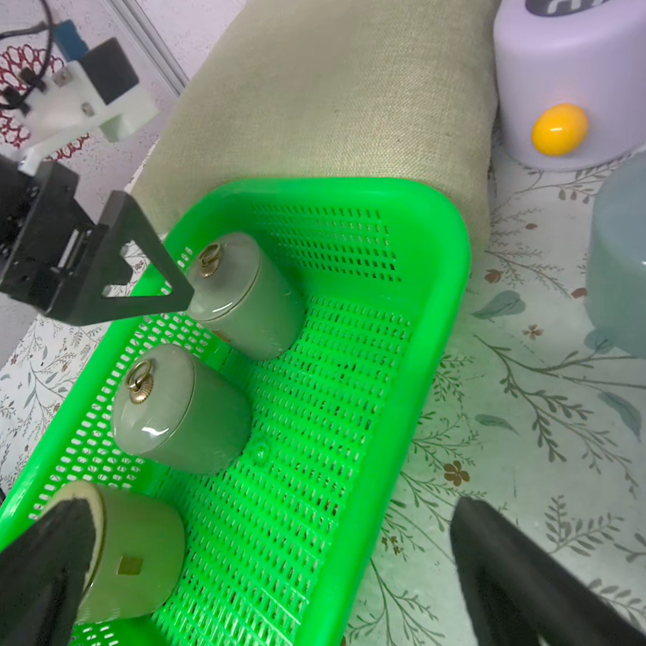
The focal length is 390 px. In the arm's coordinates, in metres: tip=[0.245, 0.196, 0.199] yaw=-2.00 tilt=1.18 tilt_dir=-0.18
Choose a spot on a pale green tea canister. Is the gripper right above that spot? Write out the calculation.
Pale green tea canister: at (181, 417)
Going straight down, the gripper lands at: (441, 582)
Gap right in the image ≈ -0.137 m
Gap up in the image ≈ 0.088 m
Image right, in the arm's axes = (cos(yaw), sin(yaw)) = (cos(-2.00), sin(-2.00)) = (-0.416, -0.909)
Image up, in the arm's axes = (-sin(yaw), cos(yaw)) = (0.909, -0.416)
Move = gap right · image right + gap up · image up = -0.137 · (-0.416, -0.909) + 0.088 · (0.909, -0.416) = (0.137, 0.088) m
Target = tip + move = (0.245, 0.196) + (0.137, 0.088) = (0.382, 0.284) m
Distance to move = √(0.137² + 0.088²) = 0.163 m
Lined up (within 0.02 m)? 0.163 ≥ 0.02, so no
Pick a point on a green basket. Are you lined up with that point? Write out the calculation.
Green basket: at (366, 241)
Going straight down, the gripper lands at: (441, 582)
Gap right in the image ≈ 0.007 m (as if seen from straight overhead; perspective puts the point's pixel left of the landing spot)
Gap up in the image ≈ 0.202 m
Image right, in the arm's axes = (cos(yaw), sin(yaw)) = (cos(-2.00), sin(-2.00)) = (-0.416, -0.909)
Image up, in the arm's axes = (-sin(yaw), cos(yaw)) = (0.909, -0.416)
Move = gap right · image right + gap up · image up = 0.007 · (-0.416, -0.909) + 0.202 · (0.909, -0.416) = (0.181, -0.090) m
Target = tip + move = (0.245, 0.196) + (0.181, -0.090) = (0.426, 0.106) m
Distance to move = √(0.181² + (-0.090)²) = 0.202 m
Lined up (within 0.02 m)? 0.202 ≥ 0.02, so no
